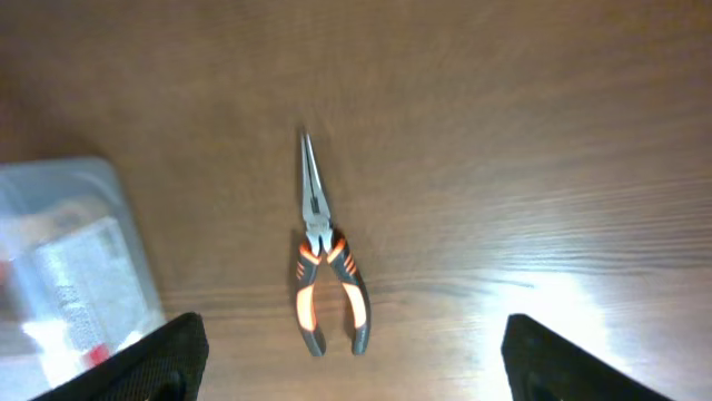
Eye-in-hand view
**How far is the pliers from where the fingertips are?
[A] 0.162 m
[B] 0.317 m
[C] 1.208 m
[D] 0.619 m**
[A]

